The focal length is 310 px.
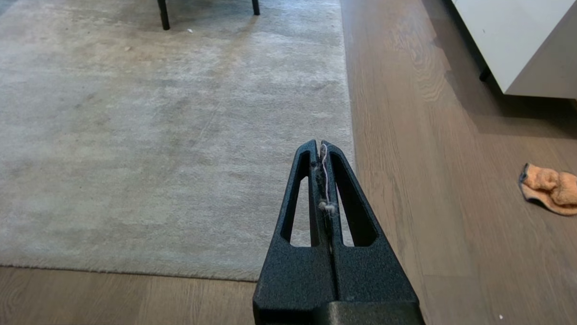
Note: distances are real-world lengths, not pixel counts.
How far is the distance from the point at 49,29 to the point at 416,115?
58.16 inches

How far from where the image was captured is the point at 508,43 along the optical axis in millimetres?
964

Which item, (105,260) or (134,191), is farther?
(134,191)

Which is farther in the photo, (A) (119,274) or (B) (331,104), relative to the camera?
(B) (331,104)

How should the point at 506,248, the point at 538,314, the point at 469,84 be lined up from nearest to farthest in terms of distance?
the point at 538,314, the point at 506,248, the point at 469,84

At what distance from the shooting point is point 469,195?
85.8 centimetres

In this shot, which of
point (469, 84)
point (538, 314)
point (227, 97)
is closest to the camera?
point (538, 314)

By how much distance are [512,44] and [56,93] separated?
58.52 inches

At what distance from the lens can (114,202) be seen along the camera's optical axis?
2.626 feet

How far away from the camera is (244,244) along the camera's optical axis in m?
0.747

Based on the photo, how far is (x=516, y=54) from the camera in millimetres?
927

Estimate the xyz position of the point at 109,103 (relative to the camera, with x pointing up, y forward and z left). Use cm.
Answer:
(19.2, 101.3, 58.9)

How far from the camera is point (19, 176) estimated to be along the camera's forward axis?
2.725 ft

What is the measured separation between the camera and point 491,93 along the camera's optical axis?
1145mm

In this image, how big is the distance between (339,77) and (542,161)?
716mm

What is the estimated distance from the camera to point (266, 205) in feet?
2.665

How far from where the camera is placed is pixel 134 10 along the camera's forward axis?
1374 mm

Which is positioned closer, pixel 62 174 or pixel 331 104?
pixel 62 174

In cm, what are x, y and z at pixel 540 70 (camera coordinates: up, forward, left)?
(27.1, 89.2, -74.1)

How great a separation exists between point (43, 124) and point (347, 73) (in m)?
1.026

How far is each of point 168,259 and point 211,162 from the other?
0.292m

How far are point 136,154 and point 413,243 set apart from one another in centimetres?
80.1

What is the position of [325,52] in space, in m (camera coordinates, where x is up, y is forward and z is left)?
(0.441, 1.245, -0.150)
